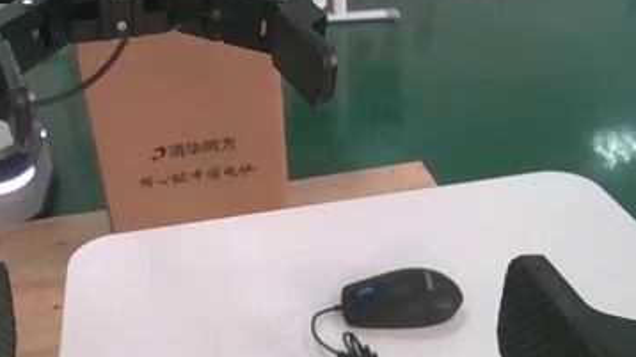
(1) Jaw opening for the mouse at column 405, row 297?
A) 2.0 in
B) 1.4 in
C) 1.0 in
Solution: A
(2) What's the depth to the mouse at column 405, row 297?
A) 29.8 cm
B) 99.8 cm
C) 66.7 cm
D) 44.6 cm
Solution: C
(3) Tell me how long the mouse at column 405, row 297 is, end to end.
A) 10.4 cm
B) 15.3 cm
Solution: A
